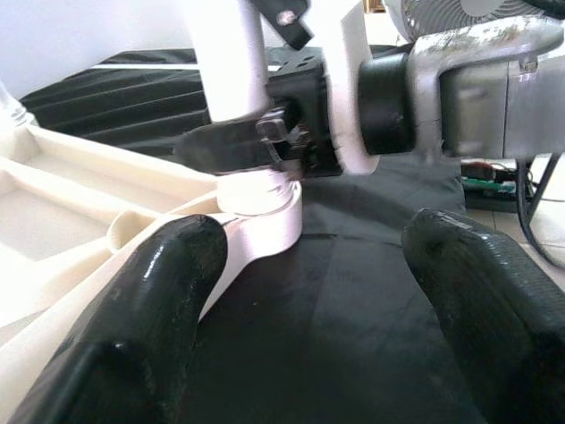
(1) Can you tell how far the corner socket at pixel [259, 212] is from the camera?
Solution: 241 mm
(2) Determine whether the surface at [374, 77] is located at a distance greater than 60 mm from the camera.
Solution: yes
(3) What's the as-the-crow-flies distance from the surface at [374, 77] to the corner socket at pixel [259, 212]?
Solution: 122 mm
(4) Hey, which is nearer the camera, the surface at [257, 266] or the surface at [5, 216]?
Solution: the surface at [257, 266]
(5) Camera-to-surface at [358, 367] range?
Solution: 193 mm
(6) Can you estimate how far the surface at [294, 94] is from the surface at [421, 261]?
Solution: 98 mm
